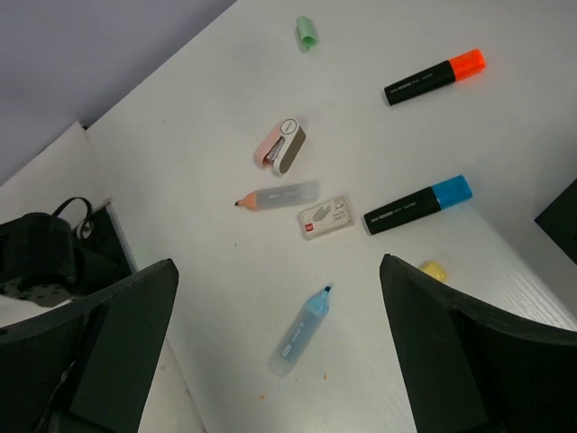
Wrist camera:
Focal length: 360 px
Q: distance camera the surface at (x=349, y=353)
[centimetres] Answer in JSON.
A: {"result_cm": 34.7}
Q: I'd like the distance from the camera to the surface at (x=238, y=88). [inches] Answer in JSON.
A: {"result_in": 19.5}
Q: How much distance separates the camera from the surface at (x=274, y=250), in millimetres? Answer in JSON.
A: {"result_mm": 406}
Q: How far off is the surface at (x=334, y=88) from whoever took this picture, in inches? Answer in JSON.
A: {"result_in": 17.4}
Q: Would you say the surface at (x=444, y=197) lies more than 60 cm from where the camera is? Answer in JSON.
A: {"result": false}
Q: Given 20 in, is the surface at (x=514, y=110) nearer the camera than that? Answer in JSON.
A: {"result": true}
